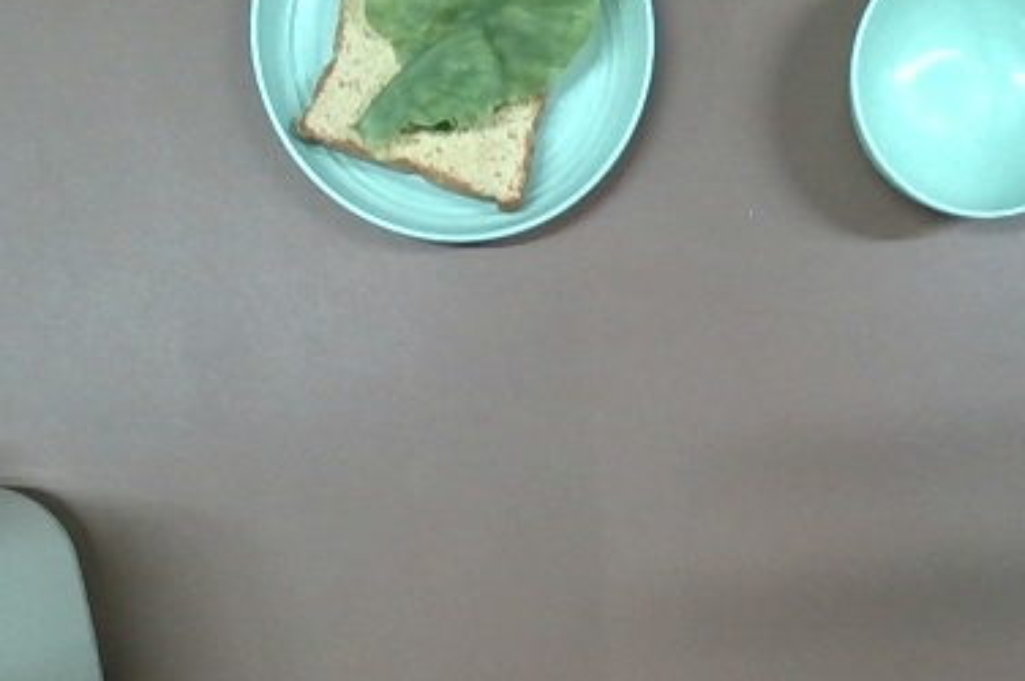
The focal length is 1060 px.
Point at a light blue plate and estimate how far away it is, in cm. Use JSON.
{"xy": [595, 107], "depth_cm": 54.3}
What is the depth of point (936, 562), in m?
0.589
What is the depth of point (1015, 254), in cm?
57.1
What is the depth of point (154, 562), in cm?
57.1
